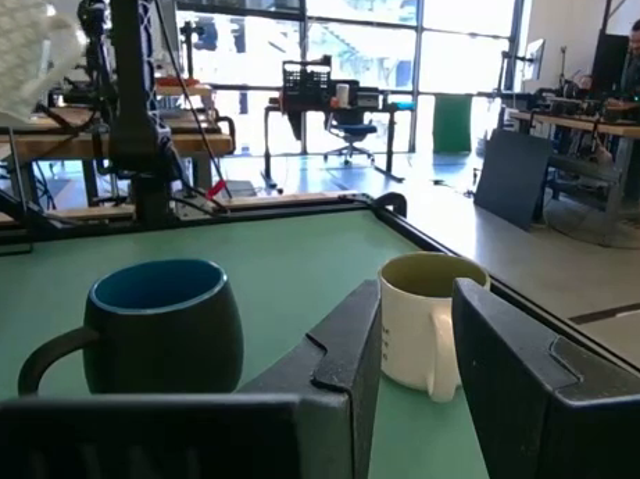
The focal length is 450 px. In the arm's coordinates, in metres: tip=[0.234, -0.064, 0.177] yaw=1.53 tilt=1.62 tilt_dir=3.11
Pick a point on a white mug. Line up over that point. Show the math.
White mug: pixel (418, 275)
Where the gripper would land: below the picture
Offset right in the picture ≈ 0.028 m
Offset up in the picture ≈ 0.282 m
Picture right, in the arm's axes = (cos(yaw), sin(yaw)) = (cos(1.53), sin(1.53)) = (0.041, 0.999)
Picture up, in the arm's axes = (-sin(yaw), cos(yaw)) = (-0.999, 0.041)
Move = offset right × picture right + offset up × picture up = 0.028 × (0.041, 0.999) + 0.282 × (-0.999, 0.041) = (-0.281, 0.040) m
New position = tip + move = (0.234, -0.064) + (-0.281, 0.040) = (-0.047, -0.024) m
Distance to move = √((-0.281)² + 0.040²) = 0.284 m
Already lined up (within 0.02 m)? 0.284 ≥ 0.02, so no
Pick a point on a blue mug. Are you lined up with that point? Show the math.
Blue mug: pixel (158, 338)
Where the gripper would land: below the picture
Offset right in the picture ≈ -0.132 m
Offset up in the picture ≈ 0.123 m
Picture right, in the arm's axes = (cos(yaw), sin(yaw)) = (cos(1.53), sin(1.53)) = (0.041, 0.999)
Picture up, in the arm's axes = (-sin(yaw), cos(yaw)) = (-0.999, 0.041)
Move = offset right × picture right + offset up × picture up = -0.132 × (0.041, 0.999) + 0.123 × (-0.999, 0.041) = (-0.128, -0.127) m
New position = tip + move = (0.234, -0.064) + (-0.128, -0.127) = (0.106, -0.191) m
Distance to move = √((-0.128)² + (-0.127)²) = 0.180 m
Lined up (within 0.02 m)? 0.180 ≥ 0.02, so no
